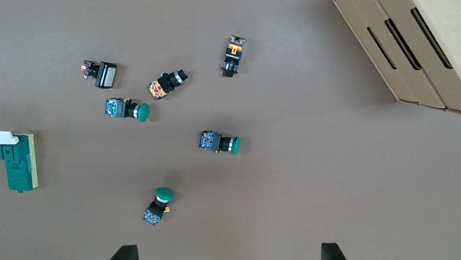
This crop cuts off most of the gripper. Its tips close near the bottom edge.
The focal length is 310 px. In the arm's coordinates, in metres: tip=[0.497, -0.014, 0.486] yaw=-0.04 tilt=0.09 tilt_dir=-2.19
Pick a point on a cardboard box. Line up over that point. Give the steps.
Cardboard box: at (424, 10)
Where the gripper would land: (254, 120)
Error right in the picture ≈ 0.207 m
Error up in the picture ≈ 0.163 m
Picture right, in the arm's axes = (cos(yaw), sin(yaw)) = (cos(-0.04), sin(-0.04)) = (0.999, -0.040)
Picture up, in the arm's axes = (-sin(yaw), cos(yaw)) = (0.040, 0.999)
Move = error right × picture right + error up × picture up = 0.207 × (0.999, -0.040) + 0.163 × (0.040, 0.999) = (0.213, 0.155) m
Goal = tip + move = (0.497, -0.014) + (0.213, 0.155) = (0.710, 0.141) m
Distance to move = √(0.213² + 0.155²) = 0.263 m
Lined up to begin with (within 0.02 m)? 0.263 ≥ 0.02, so no
